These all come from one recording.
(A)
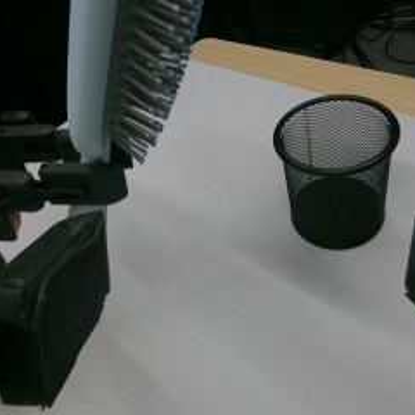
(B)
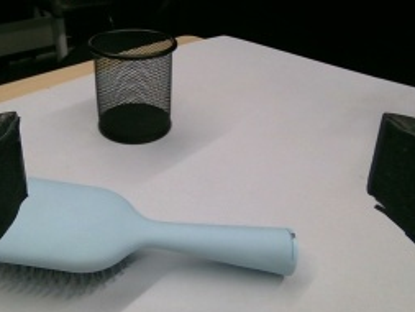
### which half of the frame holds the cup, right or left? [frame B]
left

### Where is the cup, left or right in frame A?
right

